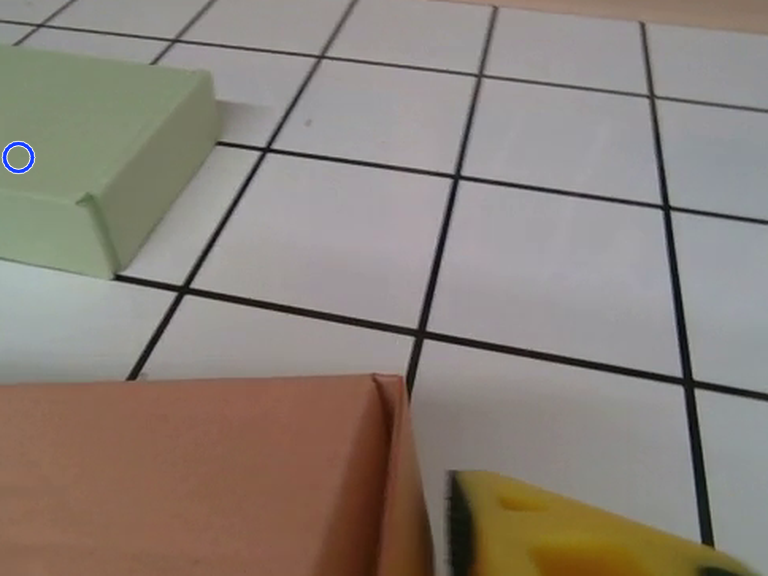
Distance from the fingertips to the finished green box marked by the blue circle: 235 millimetres.
